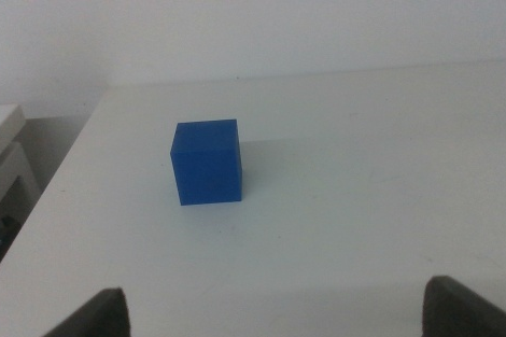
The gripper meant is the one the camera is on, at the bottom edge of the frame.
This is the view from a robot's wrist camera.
measured fingertip distance to the blue cube @ (208, 162):
0.263 m.
